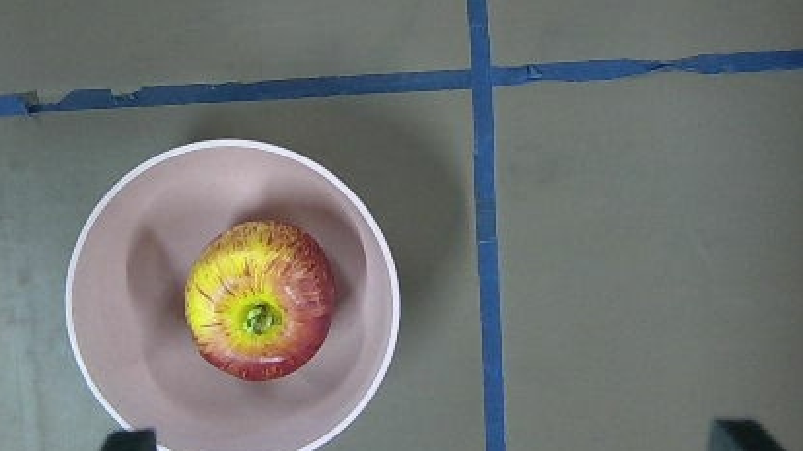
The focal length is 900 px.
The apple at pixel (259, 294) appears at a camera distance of 40.5 centimeters.
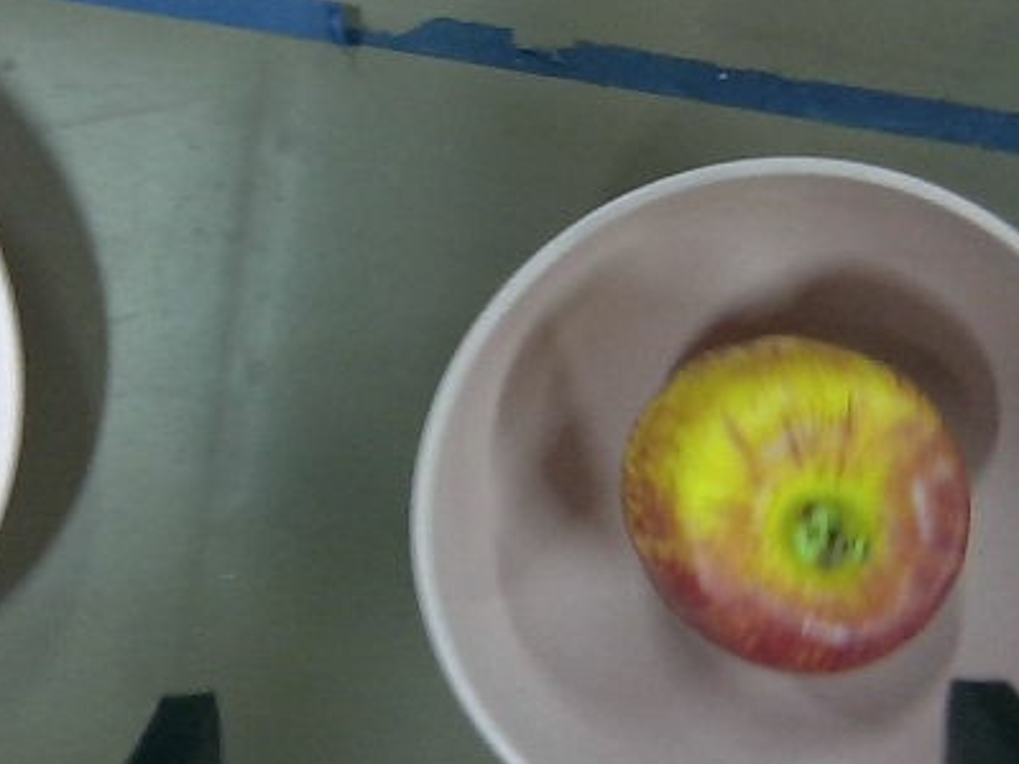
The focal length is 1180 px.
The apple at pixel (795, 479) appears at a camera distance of 24.1 centimeters.
